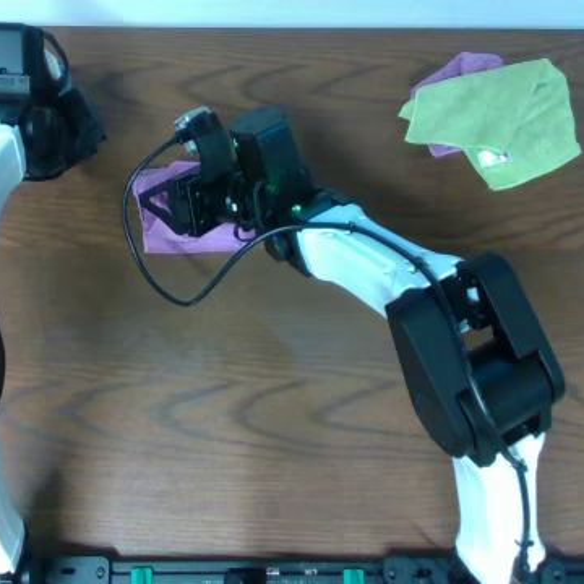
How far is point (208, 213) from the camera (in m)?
0.818
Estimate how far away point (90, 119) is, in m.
0.822
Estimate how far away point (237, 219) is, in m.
0.803
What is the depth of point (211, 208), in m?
0.811
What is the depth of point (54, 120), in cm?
78.0
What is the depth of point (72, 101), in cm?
82.4
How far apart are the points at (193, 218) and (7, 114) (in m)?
0.234
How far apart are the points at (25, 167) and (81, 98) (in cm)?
18.2
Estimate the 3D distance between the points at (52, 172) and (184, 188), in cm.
16.6
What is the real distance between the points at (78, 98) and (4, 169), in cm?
22.7
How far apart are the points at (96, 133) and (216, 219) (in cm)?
16.4
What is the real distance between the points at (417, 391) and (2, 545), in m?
0.387
